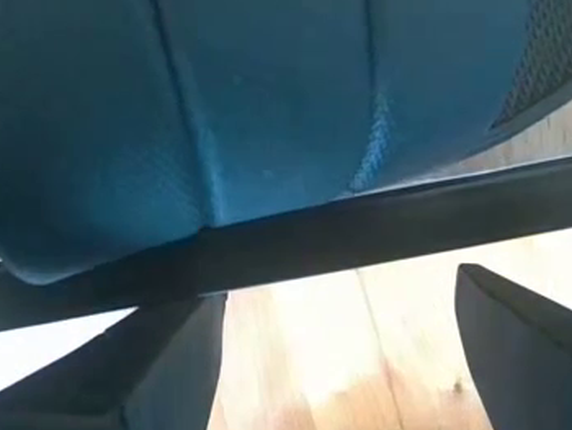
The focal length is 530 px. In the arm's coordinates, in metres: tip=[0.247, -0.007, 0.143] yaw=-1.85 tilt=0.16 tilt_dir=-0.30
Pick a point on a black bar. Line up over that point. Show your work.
Black bar: pixel (435, 211)
Spot straight below the gripper: (321, 175)
Error right in the image ~ 0.013 m
Error up in the image ~ 0.020 m, after correcting for the viewing angle (in raw pixels, the point is below the landing spot)
Image right, in the arm's axes = (cos(yaw), sin(yaw)) = (cos(-1.85), sin(-1.85)) = (-0.276, -0.961)
Image up, in the arm's axes = (-sin(yaw), cos(yaw)) = (0.961, -0.276)
Move = error right * image right + error up * image up = 0.013 * (-0.276, -0.961) + 0.020 * (0.961, -0.276) = (0.016, -0.018) m
Goal = tip + move = (0.247, -0.007) + (0.016, -0.018) = (0.263, -0.025) m
Length of the move = sqrt(0.016**2 + (-0.018)**2) = 0.024 m
Already lined up (within 0.02 m)? 0.024 >= 0.02, so no
